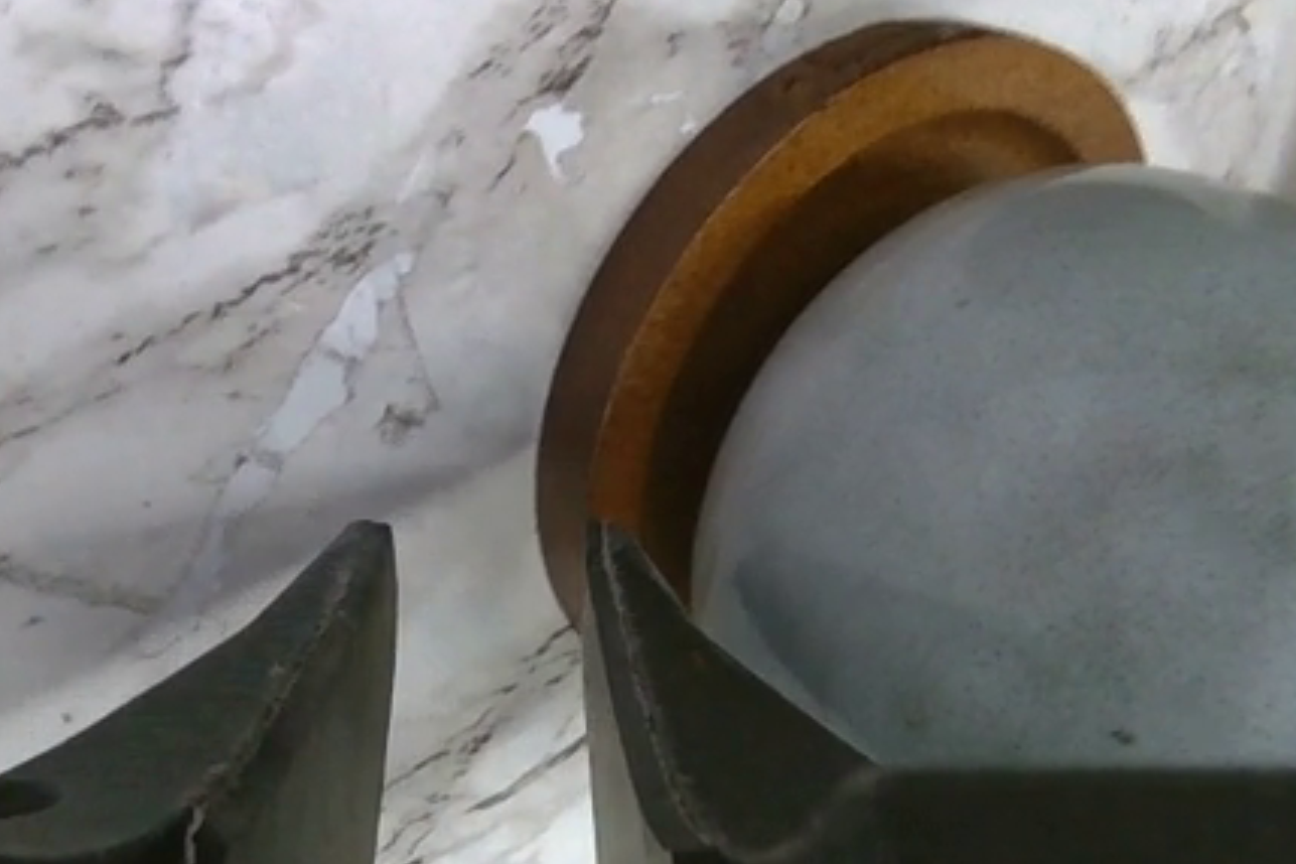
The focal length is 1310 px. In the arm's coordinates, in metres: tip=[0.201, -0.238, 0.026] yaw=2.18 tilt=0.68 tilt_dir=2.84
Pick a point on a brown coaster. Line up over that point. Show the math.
Brown coaster: pixel (925, 110)
Where the gripper would land: (421, 487)
Error right in the image: about 0.066 m
Error up in the image: about 0.040 m
Image right, in the arm's axes = (cos(yaw), sin(yaw)) = (cos(2.18), sin(2.18)) = (-0.572, 0.820)
Image up, in the arm's axes = (-sin(yaw), cos(yaw)) = (-0.820, -0.572)
Move = error right * image right + error up * image up = 0.066 * (-0.572, 0.820) + 0.040 * (-0.820, -0.572) = (-0.071, 0.031) m
Goal = tip + move = (0.201, -0.238) + (-0.071, 0.031) = (0.130, -0.207) m
Distance to move = sqrt((-0.071)^2 + 0.031^2) = 0.077 m
Already lined up (within 0.02 m)? 0.077 >= 0.02, so no
